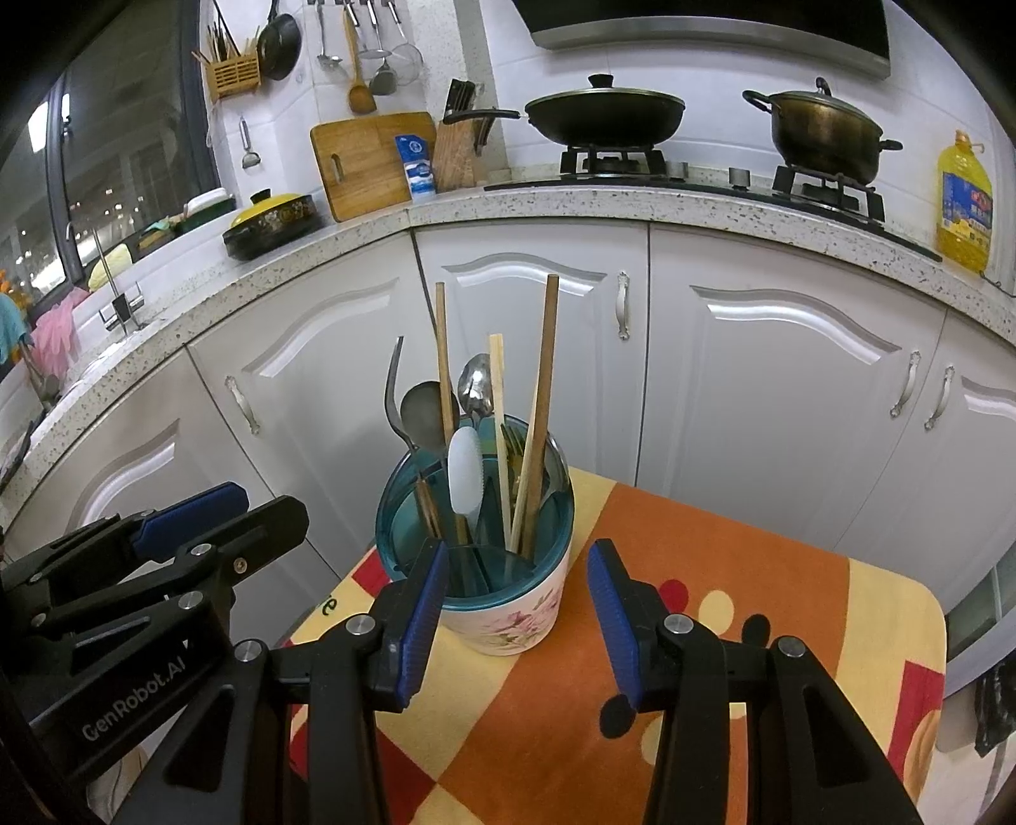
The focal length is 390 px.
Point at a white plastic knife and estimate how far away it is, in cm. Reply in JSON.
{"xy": [467, 473], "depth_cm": 24.6}
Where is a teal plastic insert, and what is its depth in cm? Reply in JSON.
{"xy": [495, 569], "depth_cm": 24.8}
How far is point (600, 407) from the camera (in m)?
0.696
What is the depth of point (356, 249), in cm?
57.1
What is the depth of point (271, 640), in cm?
62.7
